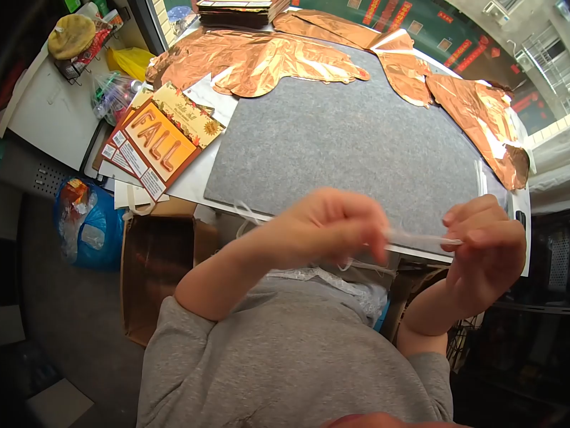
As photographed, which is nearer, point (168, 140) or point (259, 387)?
point (259, 387)

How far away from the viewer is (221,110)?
34.5 centimetres

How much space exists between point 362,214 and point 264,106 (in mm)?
275

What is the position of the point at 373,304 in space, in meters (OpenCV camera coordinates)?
(0.218, 0.230, 0.485)

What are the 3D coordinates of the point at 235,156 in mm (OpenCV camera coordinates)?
(-77, -88, 325)

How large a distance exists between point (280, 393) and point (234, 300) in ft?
0.496

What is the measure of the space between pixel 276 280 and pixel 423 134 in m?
0.439

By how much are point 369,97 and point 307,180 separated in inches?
8.71

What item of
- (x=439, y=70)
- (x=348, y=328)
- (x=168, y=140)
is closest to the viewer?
(x=348, y=328)

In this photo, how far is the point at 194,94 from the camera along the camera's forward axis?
0.350 meters

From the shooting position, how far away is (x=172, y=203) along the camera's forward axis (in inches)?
25.85

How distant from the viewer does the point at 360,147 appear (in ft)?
1.119

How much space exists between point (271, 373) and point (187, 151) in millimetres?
333

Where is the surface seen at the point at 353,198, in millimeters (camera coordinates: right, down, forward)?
(53, -12, 164)

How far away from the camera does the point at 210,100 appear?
0.349 meters

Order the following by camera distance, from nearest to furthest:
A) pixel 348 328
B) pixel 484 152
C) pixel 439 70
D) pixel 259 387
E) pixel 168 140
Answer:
1. pixel 259 387
2. pixel 348 328
3. pixel 168 140
4. pixel 484 152
5. pixel 439 70

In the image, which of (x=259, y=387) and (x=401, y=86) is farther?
(x=401, y=86)

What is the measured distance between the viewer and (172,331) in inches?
9.22

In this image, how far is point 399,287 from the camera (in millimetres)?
622

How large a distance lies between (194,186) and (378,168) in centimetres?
30.3

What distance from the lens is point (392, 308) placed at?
62.2 cm

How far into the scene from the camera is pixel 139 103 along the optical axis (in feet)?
1.084
